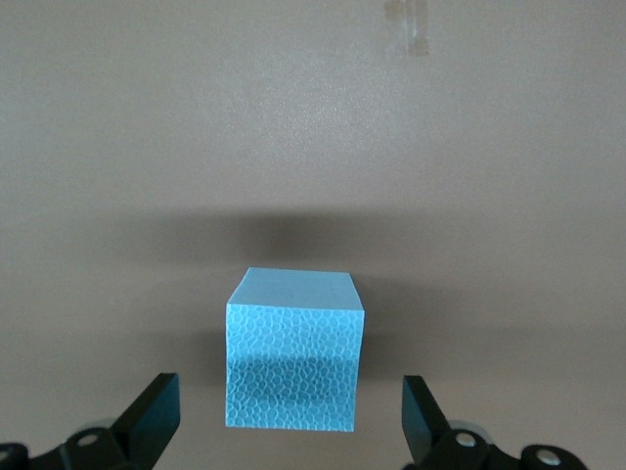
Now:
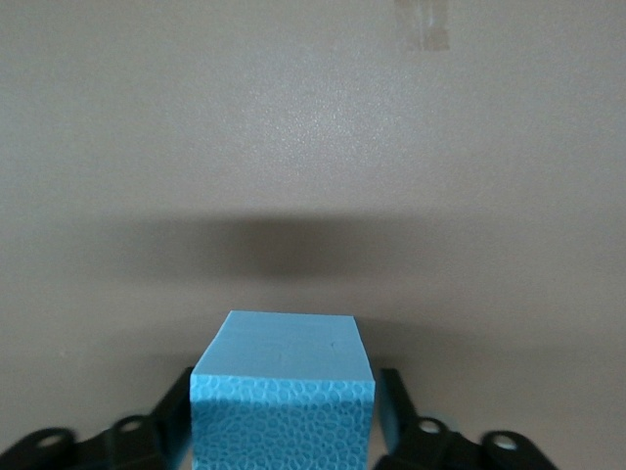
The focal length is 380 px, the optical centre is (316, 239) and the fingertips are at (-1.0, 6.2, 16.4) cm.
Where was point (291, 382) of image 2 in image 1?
[302, 310]
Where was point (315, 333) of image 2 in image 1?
[319, 284]
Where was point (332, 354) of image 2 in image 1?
[332, 295]
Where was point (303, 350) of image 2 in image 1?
[310, 292]
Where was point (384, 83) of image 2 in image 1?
[376, 82]
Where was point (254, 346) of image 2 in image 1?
[272, 287]
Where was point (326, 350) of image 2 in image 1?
[327, 292]
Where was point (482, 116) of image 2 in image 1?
[455, 110]
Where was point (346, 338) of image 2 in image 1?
[343, 286]
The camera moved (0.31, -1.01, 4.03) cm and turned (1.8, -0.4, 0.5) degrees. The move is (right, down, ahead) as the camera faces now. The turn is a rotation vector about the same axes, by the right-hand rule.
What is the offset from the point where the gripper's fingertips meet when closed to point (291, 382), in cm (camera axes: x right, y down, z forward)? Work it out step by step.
In image 1: (302, 310)
Lens distortion: small
Without the rotation = (302, 310) rotated by (-1.8, 0.4, -0.5) degrees = (305, 323)
Shift in y = 323 - 382 = -59 px
Pixels from centre = 323 - 239 = 84 px
Depth = (focal length * move down - pixels from centre * move ahead) / shift = (380 * (-1.01) - 84 * 4.03) / (-59) = (-383.8 - 338.52) / (-59) = -722.32 / (-59) = 12.2 cm
Right of the camera = (x - centre x) * depth / focal length = (291 - 316) * 12.2 / 380 = -0.8 cm
Down from the camera = (y - centre y) * depth / focal length = (382 - 239) * 12.2 / 380 = 4.6 cm
From the fingertips = (right, down, depth) - fingertips = (-0.8, 4.6, 12.2) - (-1.0, 6.2, 16.4) = (0.2, -1.6, -4.2) cm
Between the fingers? no
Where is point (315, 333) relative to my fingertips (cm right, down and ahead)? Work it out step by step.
In image 1: (319, 284)
Lens distortion: small
Without the rotation = (319, 284) rotated by (-1.8, 0.4, -0.5) degrees = (322, 296)
Shift in y = 296 - 333 = -37 px
Pixels from centre = 296 - 239 = 57 px
Depth = (focal length * move down - pixels from centre * move ahead) / shift = (380 * (-1.01) - 57 * 4.03) / (-37) = (-383.8 - 229.71) / (-37) = -613.51 / (-37) = 16.6 cm
Right of the camera = (x - centre x) * depth / focal length = (315 - 316) * 16.6 / 380 = 0.0 cm
Down from the camera = (y - centre y) * depth / focal length = (333 - 239) * 16.6 / 380 = 4.1 cm
From the fingertips = (right, down, depth) - fingertips = (0.0, 4.1, 16.6) - (-1.0, 6.2, 16.4) = (1.0, -2.1, 0.2) cm
Between the fingers? no
